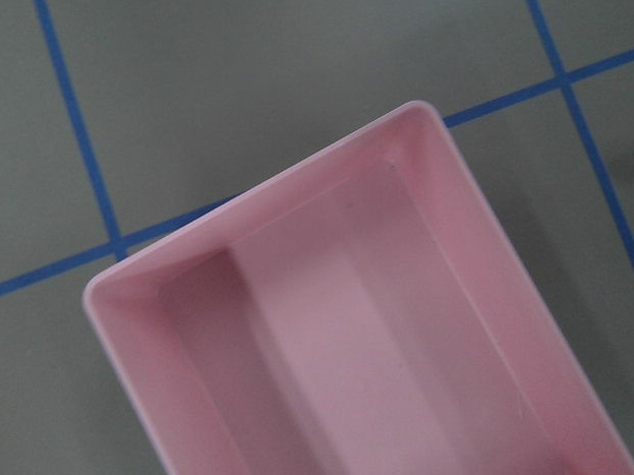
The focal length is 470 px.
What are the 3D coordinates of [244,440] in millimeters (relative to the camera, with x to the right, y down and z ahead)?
(-57, 161, 373)

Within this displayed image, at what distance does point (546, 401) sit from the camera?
1.163 feet

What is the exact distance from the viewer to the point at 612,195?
40.3 cm

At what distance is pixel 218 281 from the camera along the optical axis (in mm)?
384

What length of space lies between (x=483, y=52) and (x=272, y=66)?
183 mm

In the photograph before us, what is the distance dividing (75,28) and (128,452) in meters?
0.352

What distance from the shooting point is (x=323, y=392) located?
0.378 meters

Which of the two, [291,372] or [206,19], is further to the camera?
[206,19]

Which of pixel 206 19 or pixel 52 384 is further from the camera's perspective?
pixel 206 19

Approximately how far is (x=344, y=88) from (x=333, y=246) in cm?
13.5

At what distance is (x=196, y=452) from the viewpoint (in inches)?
12.43

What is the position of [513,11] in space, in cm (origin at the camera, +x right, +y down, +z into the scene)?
(17.2, -19.8, 41.4)

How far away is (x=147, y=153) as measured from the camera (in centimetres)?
39.4

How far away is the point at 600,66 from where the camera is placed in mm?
413

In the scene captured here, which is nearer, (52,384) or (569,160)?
(52,384)

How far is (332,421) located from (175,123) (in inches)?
10.84

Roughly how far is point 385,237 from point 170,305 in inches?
7.19

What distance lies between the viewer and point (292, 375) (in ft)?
1.242

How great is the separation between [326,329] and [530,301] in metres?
0.156

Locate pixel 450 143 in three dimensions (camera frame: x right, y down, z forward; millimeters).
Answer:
(83, -59, 296)

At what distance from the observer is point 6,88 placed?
0.395m
